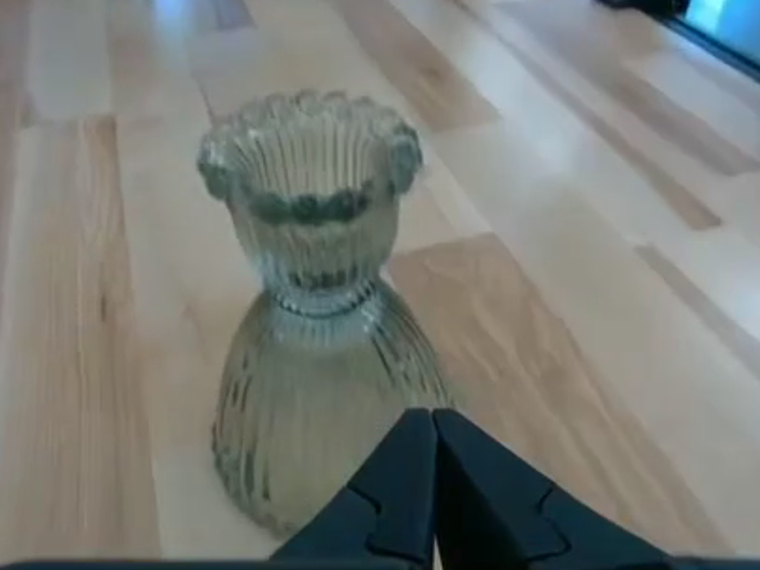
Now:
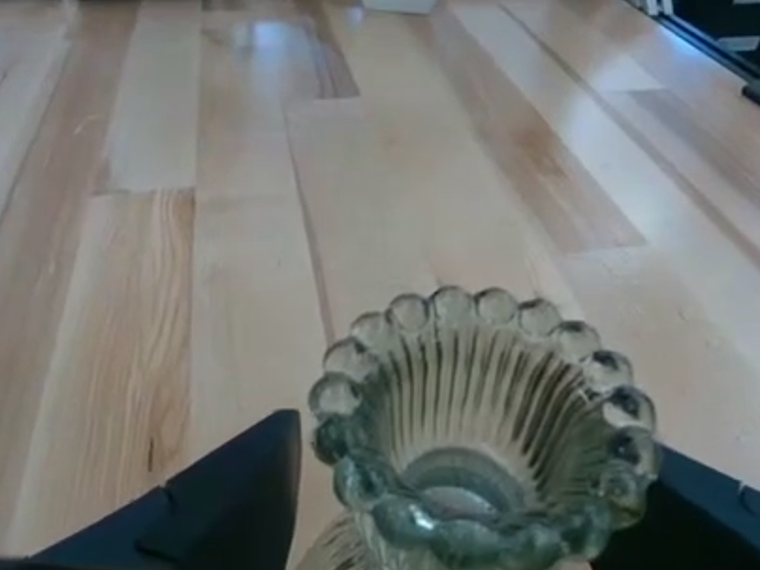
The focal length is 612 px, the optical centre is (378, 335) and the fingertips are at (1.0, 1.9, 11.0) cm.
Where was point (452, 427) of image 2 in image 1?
[301, 183]
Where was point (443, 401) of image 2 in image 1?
[290, 170]
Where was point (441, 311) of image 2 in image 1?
[275, 110]
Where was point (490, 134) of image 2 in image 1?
[377, 53]
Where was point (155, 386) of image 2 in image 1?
[100, 262]
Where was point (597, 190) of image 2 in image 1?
[465, 84]
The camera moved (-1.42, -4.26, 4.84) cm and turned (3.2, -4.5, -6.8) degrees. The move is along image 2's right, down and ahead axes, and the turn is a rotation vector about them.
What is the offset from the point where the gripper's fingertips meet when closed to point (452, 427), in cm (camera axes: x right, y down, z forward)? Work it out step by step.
Match in image 1: (301, 183)
Lens distortion: small
Without the rotation = (301, 183) rotated by (-3.2, 4.5, 6.8) degrees = (366, 214)
Shift in y = 214 - 427 = -213 px
Pixels from centre = 214 - 335 = -121 px
Depth = (focal length · move down - pixels from centre · move ahead) / shift = (612 · (-4.26) - (-121) · 4.84) / (-213) = (-2607.12 - (-585.64)) / (-213) = -2021.48 / (-213) = 9.5 cm
Right of the camera = (x - centre x) · depth / focal length = (452 - 378) · 9.5 / 612 = 1.1 cm
Down from the camera = (y - centre y) · depth / focal length = (427 - 335) · 9.5 / 612 = 1.4 cm
From the fingertips = (right, down, depth) - fingertips = (1.1, 1.4, 9.5) - (1.0, 1.9, 11.0) = (0.1, -0.5, -1.5) cm
Between the fingers? yes
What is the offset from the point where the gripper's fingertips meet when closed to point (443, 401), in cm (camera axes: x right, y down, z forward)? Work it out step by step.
Match in image 1: (290, 170)
Lens distortion: small
Without the rotation = (290, 170) rotated by (-3.2, 4.5, 6.8) degrees = (357, 201)
Shift in y = 201 - 401 = -200 px
Pixels from centre = 201 - 335 = -134 px
Depth = (focal length · move down - pixels from centre · move ahead) / shift = (612 · (-4.26) - (-134) · 4.84) / (-200) = (-2607.12 - (-648.56)) / (-200) = -1958.56 / (-200) = 9.8 cm
Right of the camera = (x - centre x) · depth / focal length = (443 - 378) · 9.8 / 612 = 1.0 cm
Down from the camera = (y - centre y) · depth / focal length = (401 - 335) · 9.8 / 612 = 1.1 cm
From the fingertips = (right, down, depth) - fingertips = (1.0, 1.1, 9.8) - (1.0, 1.9, 11.0) = (0.0, -0.8, -1.2) cm
Between the fingers? maybe
